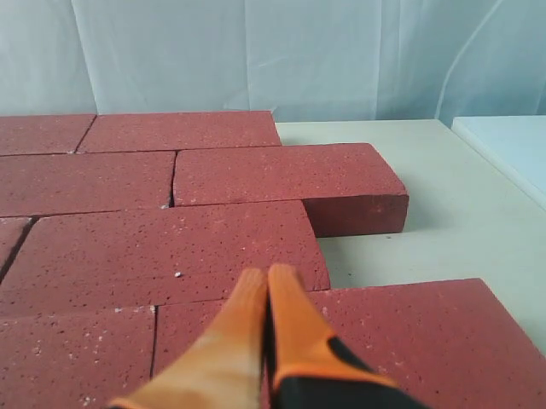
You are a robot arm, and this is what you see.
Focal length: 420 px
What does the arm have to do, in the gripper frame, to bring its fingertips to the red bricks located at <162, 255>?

8.4 centimetres left, 9.5 centimetres down, 19.3 centimetres forward

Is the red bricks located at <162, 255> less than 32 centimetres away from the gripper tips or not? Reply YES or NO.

YES

